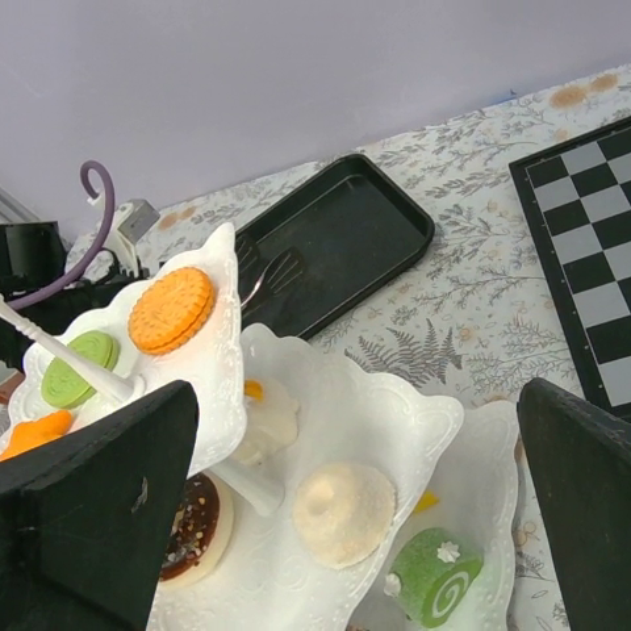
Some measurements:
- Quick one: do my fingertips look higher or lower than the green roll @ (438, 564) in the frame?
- Higher.
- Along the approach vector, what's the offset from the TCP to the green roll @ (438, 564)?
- Roughly 3 cm.
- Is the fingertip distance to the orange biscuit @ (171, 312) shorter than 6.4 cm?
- No.
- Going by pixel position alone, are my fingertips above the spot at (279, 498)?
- Yes.
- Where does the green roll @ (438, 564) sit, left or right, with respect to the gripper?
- Right.
